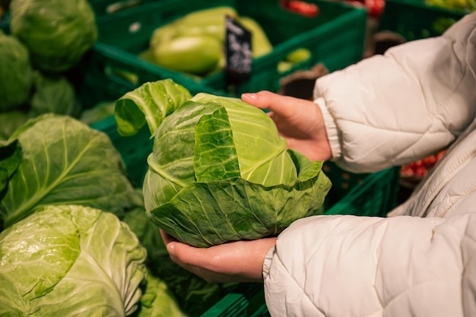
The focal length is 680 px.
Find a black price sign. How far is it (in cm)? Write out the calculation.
Position in the image: (237, 52)
Edge pixels: (235, 20), (239, 85)
Apparent size = sqrt((239 - 235)**2 + (85 - 20)**2) = 65 px
Physical size ~ 10.6 cm
Depth = focal length * physical size / apparent size = 680 * 10.6 / 65 = 110.9 cm
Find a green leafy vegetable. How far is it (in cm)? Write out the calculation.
Position in the image: (217, 166)
Edge pixels: (115, 106), (307, 215)
Apparent size = sqrt((307 - 115)**2 + (215 - 106)**2) = 221 px
Physical size ~ 23.0 cm
Depth = focal length * physical size / apparent size = 680 * 23.0 / 221 = 70.8 cm
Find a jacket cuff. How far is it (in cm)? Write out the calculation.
Position in the image: (330, 128)
Edge pixels: (320, 96), (339, 156)
Apparent size = sqrt((339 - 320)**2 + (156 - 96)**2) = 63 px
Physical size ~ 8.0 cm
Depth = focal length * physical size / apparent size = 680 * 8.0 / 63 = 86.3 cm
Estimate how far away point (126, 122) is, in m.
0.827
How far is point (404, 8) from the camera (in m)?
1.438
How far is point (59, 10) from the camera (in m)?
1.136
